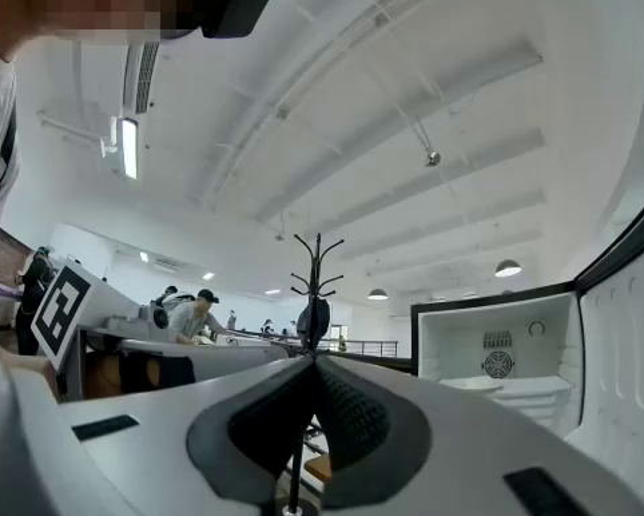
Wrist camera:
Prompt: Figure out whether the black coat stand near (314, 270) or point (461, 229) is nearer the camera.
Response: Should be the black coat stand near (314, 270).

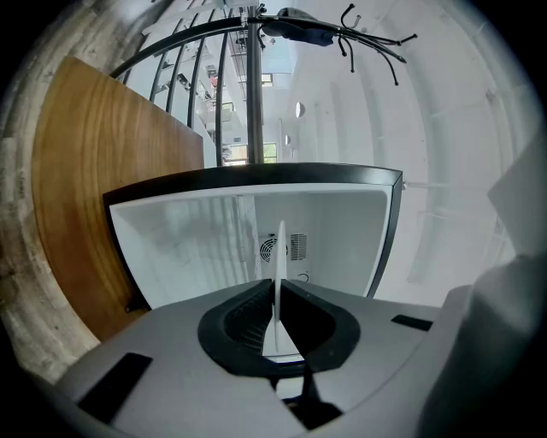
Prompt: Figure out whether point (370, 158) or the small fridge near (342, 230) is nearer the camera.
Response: Should be the small fridge near (342, 230).

